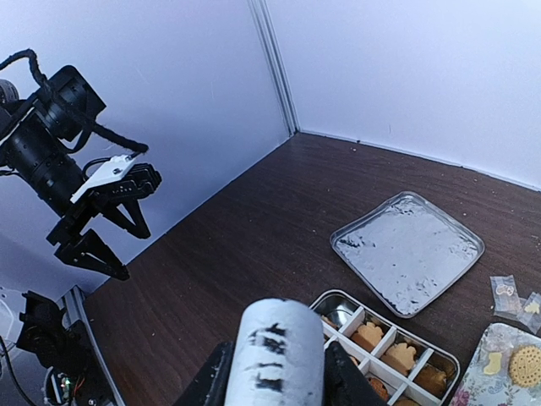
[request] Is the point at <180, 150> in excess of 100 cm from the lens? (yes/no)
[reply] No.
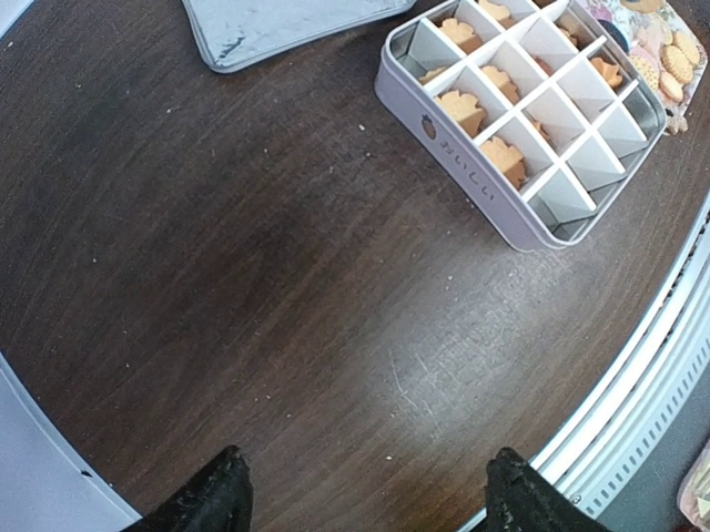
[request] Is the point at <151, 171> in excess of 60 cm from the lens? (yes/no)
[reply] No.
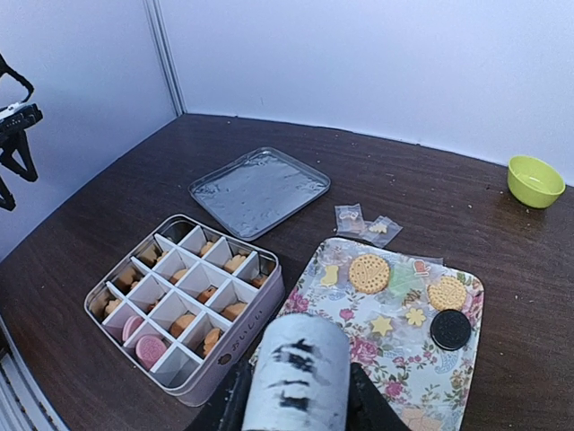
[request] Is the point at <177, 268> in excess of 68 cm from the lens? (yes/no)
[reply] No.
